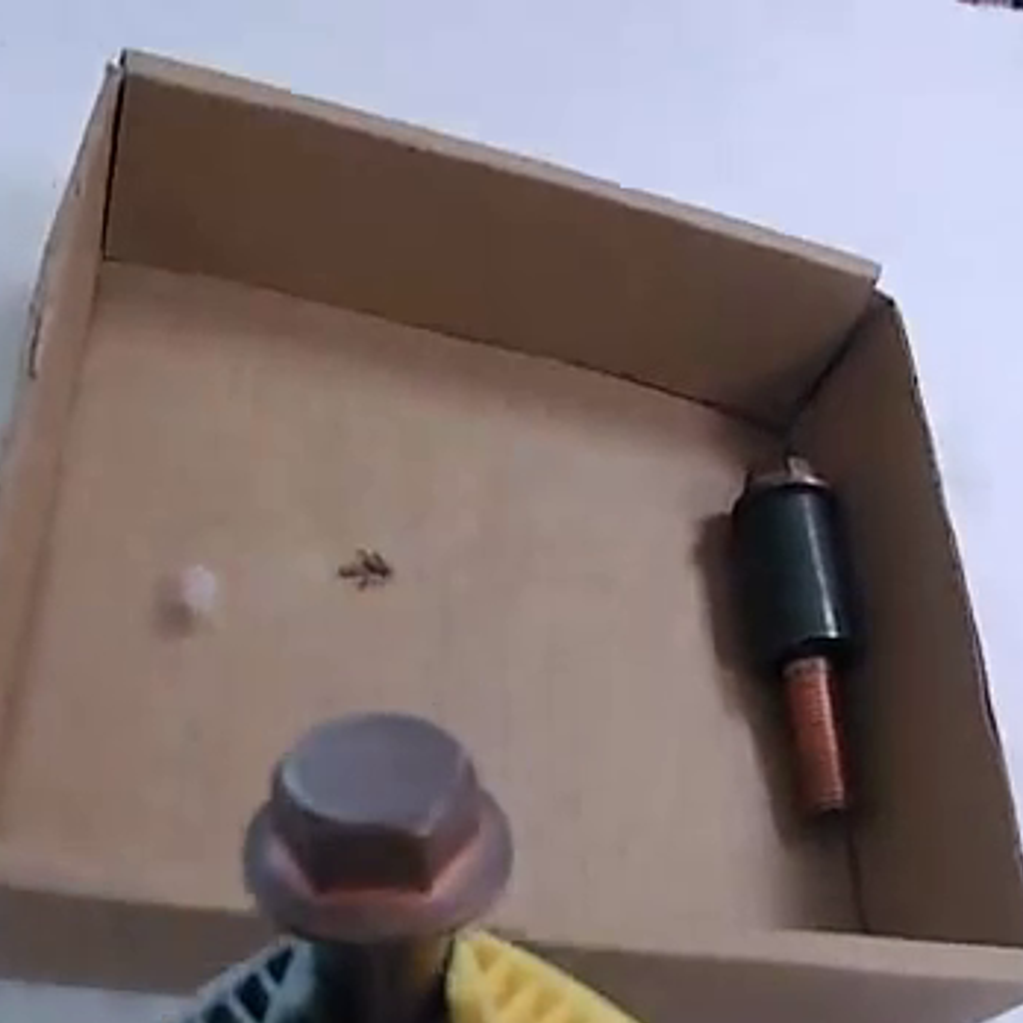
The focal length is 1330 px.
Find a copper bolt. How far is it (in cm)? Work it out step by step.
Location: (377, 830)
Edge pixels: (244, 854), (448, 944)
Apparent span = sqrt((448 - 244)**2 + (944 - 854)**2) = 223 px
Physical span ~ 1.9 cm
Depth = focal length * physical span / apparent span = 1330 * 1.9 / 223 = 11.3 cm
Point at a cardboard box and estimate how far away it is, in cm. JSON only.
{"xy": [462, 221], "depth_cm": 25.6}
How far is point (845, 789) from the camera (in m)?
0.237
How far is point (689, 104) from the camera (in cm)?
36.0
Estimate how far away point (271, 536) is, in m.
0.240
